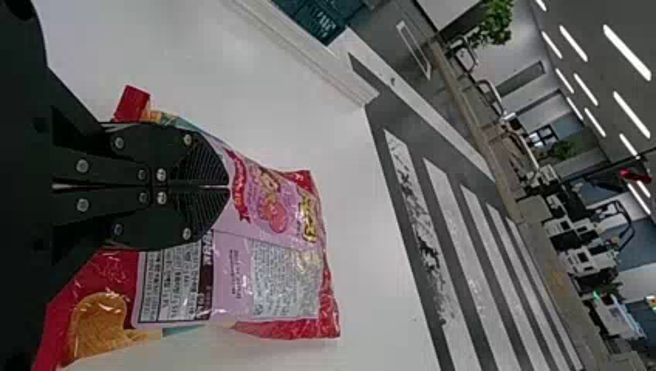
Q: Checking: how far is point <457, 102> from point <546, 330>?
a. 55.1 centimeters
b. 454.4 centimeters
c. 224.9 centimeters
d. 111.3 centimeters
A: b
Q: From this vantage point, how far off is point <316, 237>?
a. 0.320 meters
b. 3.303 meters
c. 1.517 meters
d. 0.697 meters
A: a
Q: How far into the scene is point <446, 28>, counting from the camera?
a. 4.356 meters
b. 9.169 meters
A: b
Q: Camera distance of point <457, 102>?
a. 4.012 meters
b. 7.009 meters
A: b
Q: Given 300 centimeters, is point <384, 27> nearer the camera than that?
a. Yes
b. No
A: b
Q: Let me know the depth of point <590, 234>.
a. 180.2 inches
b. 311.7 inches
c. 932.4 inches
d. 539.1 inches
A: b
